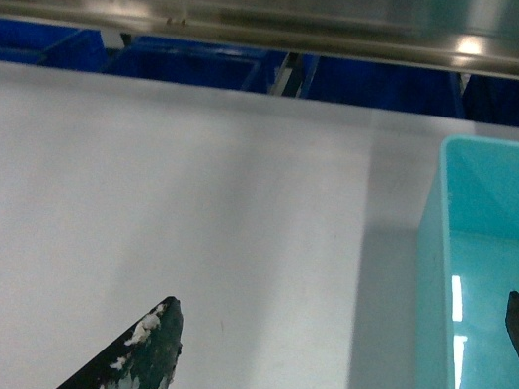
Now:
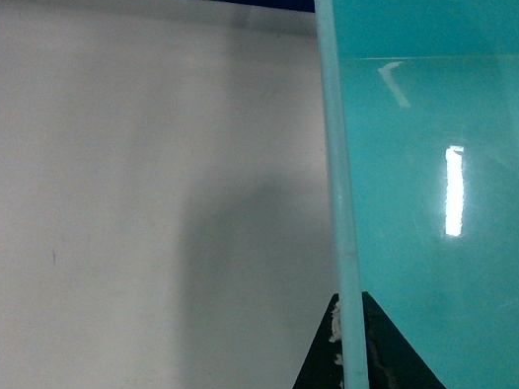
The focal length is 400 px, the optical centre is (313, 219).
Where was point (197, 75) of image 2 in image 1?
[332, 167]
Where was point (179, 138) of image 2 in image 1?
[321, 223]
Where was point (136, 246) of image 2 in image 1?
[293, 321]
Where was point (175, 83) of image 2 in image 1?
[314, 174]
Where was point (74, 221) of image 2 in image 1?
[239, 295]
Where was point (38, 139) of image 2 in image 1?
[205, 220]
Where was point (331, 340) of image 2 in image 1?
on the gripper
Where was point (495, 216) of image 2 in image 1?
out of view
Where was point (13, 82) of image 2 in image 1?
[182, 170]
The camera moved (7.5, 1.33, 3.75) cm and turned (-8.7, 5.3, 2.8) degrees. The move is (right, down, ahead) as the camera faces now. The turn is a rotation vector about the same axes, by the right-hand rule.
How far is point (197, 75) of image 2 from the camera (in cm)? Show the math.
In image 1: (332, 167)
Lens distortion: small
Corrected for the turn = (332, 167) rotated by (8.7, -5.3, -2.8) degrees = (291, 103)
Disparity in x = 291 - 197 = 94 px
Pixels from centre = 291 - 313 = -22 px
Depth = (focal length · move right - pixels from centre · move ahead) / disparity = (400 · 7.5 - (-22) · 3.75) / 94 = (3000 - (-82.5)) / 94 = 3082.5 / 94 = 32.8 cm
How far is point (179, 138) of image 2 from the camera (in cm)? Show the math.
In image 1: (321, 223)
Lens distortion: small
Corrected for the turn = (321, 223) rotated by (8.7, -5.3, -2.8) degrees = (282, 162)
Disparity in x = 282 - 179 = 103 px
Pixels from centre = 282 - 313 = -31 px
Depth = (focal length · move right - pixels from centre · move ahead) / disparity = (400 · 7.5 - (-31) · 3.75) / 103 = (3000 - (-116.25)) / 103 = 3116.25 / 103 = 30.3 cm
